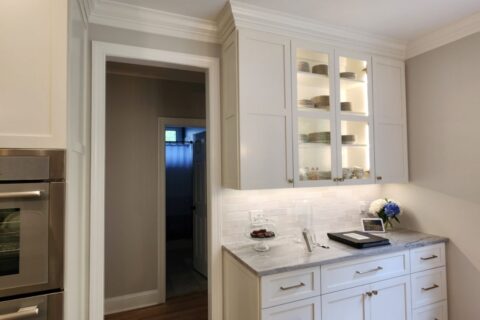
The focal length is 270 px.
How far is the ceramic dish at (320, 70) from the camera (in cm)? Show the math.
Endpoints: (311, 68), (328, 70)
Actual span ≈ 14.3 cm
Apparent span = √((328 − 311)² + (70 − 68)²) = 17 px
Depth = focal length × actual span ÷ apparent span = 270 × 14.3 ÷ 17 = 227.1 cm
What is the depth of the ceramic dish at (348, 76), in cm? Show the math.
Endpoints: (339, 75), (355, 75)
Actual span ≈ 14.4 cm
Apparent span = 355 − 339 = 16 px
Depth = focal length × actual span ÷ apparent span = 270 × 14.4 ÷ 16 = 243.0 cm
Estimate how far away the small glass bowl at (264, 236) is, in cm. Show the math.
Endpoints: (263, 221), (263, 251)
Actual span ≈ 23.6 cm
Apparent span = 251 − 221 = 30 px
Depth = focal length × actual span ÷ apparent span = 270 × 23.6 ÷ 30 = 212.4 cm
